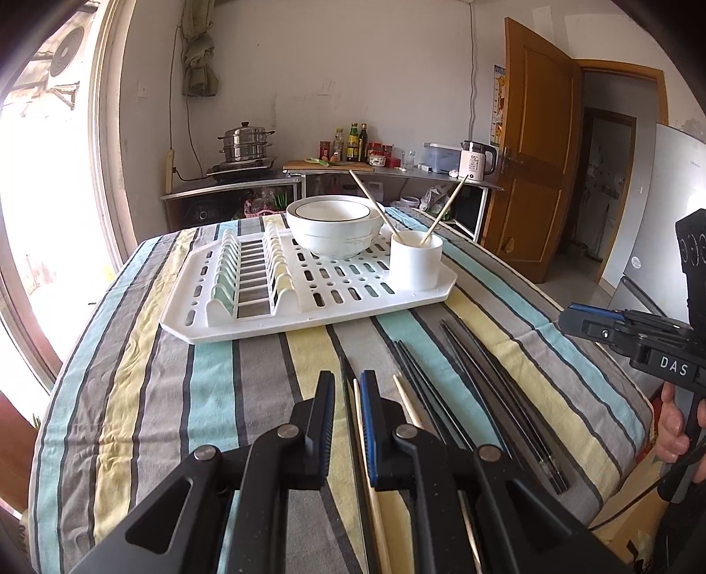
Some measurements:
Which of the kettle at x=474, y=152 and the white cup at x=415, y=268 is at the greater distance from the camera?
the kettle
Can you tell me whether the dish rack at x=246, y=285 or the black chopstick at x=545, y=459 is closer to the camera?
the black chopstick
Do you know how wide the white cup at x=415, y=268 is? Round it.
6 cm
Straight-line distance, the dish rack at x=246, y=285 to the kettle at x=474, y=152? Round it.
140 cm
